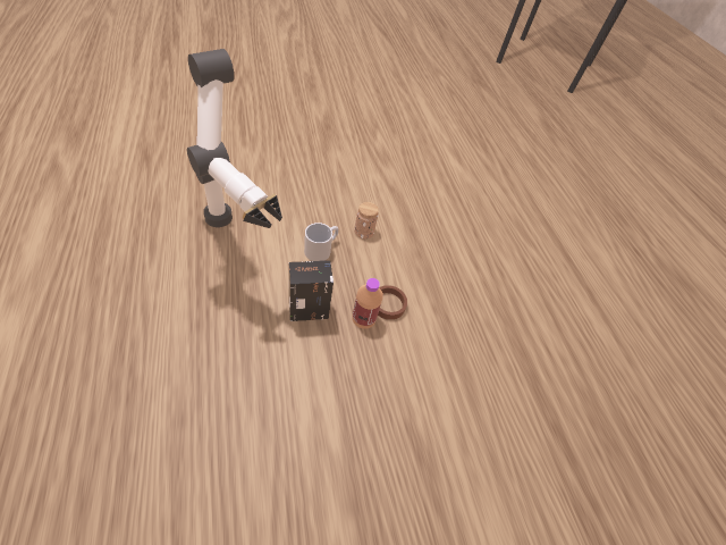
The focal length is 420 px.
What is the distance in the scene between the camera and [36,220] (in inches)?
44.79

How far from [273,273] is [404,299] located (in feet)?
1.173

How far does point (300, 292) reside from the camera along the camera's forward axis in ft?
3.155

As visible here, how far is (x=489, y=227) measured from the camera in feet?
4.491

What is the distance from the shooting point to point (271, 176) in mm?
1375

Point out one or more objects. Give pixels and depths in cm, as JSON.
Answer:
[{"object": "bottle", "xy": [368, 304], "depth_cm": 98.9}, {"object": "box", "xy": [310, 290], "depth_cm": 96.1}, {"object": "jar", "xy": [365, 220], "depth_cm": 119.6}]

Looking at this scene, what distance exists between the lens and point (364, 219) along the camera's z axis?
47.08 inches

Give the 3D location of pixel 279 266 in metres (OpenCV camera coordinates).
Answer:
(-0.228, -0.017, 1.157)

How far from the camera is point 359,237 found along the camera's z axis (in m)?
1.262

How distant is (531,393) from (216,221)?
0.945 m

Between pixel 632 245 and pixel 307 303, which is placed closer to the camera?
pixel 307 303

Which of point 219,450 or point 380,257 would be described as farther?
point 380,257

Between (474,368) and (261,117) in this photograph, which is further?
(261,117)

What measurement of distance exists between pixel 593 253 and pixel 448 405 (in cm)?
76.3

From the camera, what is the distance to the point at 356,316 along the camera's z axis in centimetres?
104.5

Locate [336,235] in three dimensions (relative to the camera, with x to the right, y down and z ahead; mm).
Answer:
(-76, -106, 1211)

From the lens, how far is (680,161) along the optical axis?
5.852 feet

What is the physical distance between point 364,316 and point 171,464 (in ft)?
1.659
